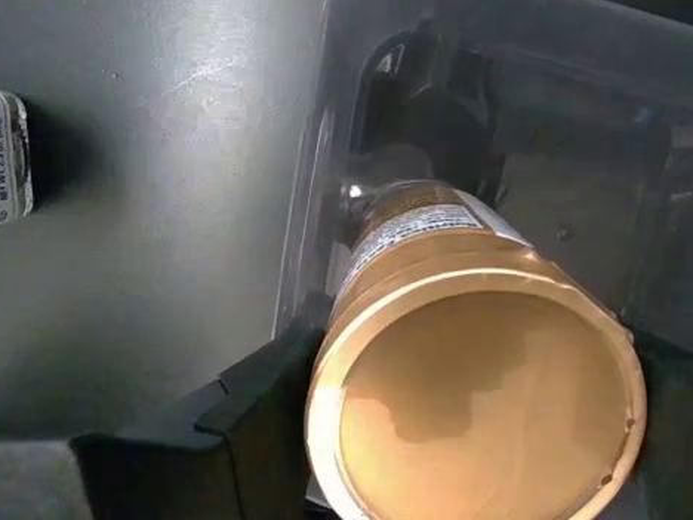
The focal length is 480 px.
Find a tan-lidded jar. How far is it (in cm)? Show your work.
Pixel: (477, 406)
Opposite edges: (320, 351), (633, 351)
Apparent size = 633 - 320 = 313 px
Physical size ≈ 5.2 cm
Distance from the camera = focal length * physical size / apparent size = 480 * 5.2 / 313 = 8.0 cm
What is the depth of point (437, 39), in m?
0.176
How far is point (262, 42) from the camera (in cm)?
17.0
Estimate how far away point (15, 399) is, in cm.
19.5
